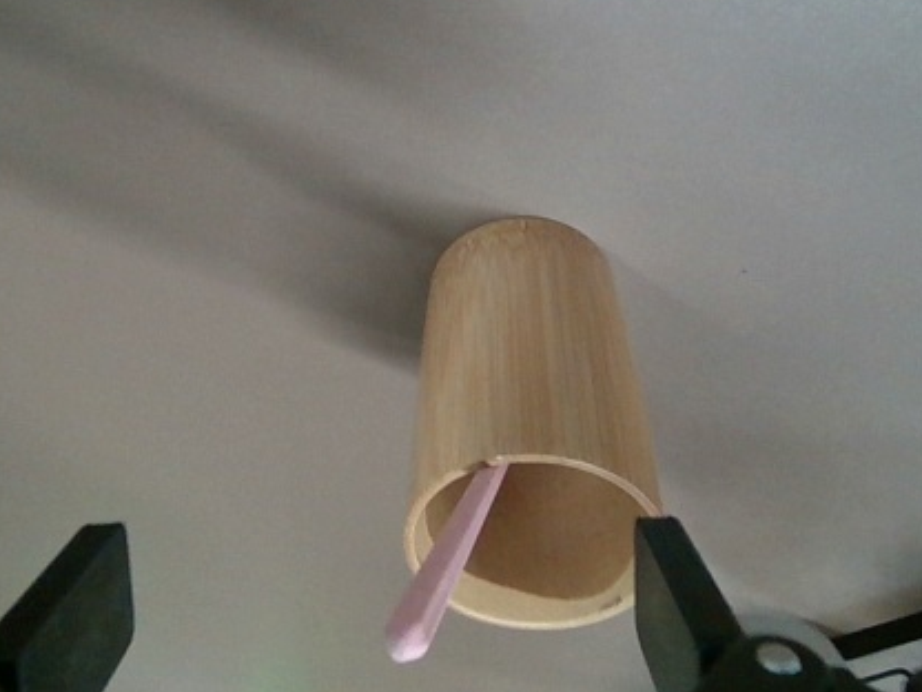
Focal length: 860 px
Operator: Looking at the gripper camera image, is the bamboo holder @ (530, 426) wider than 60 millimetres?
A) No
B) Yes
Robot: B
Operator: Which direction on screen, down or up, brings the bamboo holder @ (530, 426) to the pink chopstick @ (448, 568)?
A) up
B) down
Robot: B
